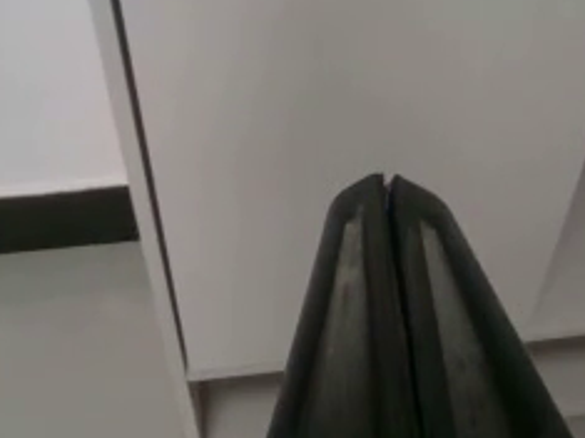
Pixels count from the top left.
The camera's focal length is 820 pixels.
<question>which is nearer, point <90, 319> or point <511, 202>
Format: JSON</question>
<answer>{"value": "point <511, 202>"}</answer>
<question>How far from the camera would you say point <362, 8> is? (in cm) No need to be exact. Format: JSON</question>
<answer>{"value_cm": 39}</answer>
<question>Give me the range from the camera to point <561, 319>. (in cm) No need to be exact. Format: JSON</question>
<answer>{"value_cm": 64}</answer>
<question>I need to know which of point <504, 187> and point <190, 33> is farther from the camera. Format: JSON</question>
<answer>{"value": "point <504, 187>"}</answer>
